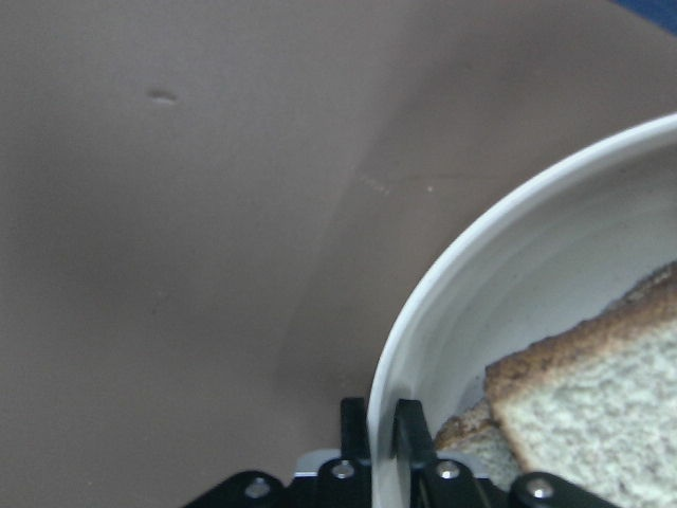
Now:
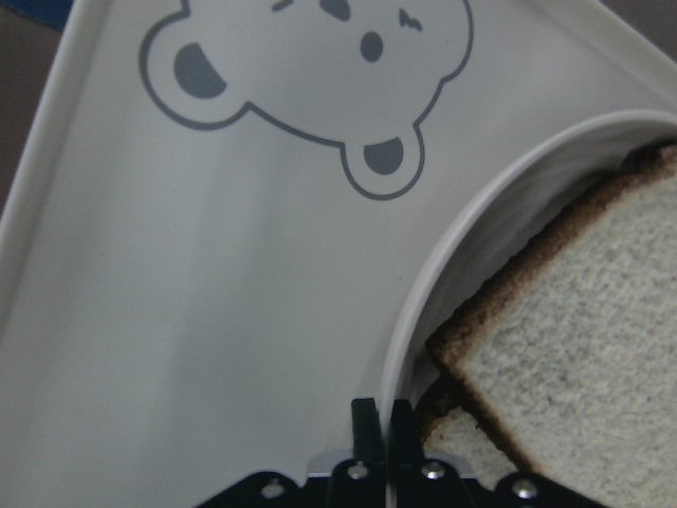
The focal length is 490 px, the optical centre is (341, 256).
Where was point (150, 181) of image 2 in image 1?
out of view
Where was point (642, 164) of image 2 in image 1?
out of view
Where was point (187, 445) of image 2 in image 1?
out of view
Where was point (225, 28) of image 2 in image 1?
out of view
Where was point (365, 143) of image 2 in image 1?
out of view
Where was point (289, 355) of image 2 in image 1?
out of view
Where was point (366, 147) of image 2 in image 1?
out of view
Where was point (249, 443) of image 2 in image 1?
out of view
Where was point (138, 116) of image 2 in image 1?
out of view
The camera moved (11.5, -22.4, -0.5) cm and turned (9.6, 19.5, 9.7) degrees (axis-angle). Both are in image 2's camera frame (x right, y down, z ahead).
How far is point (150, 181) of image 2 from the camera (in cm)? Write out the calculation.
Match in image 1: out of view, so can't triangulate
Depth by eye ≈ 15.1 cm
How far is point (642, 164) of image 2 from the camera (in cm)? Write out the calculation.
Match in image 1: out of view, so can't triangulate
Depth by eye ≈ 16.0 cm
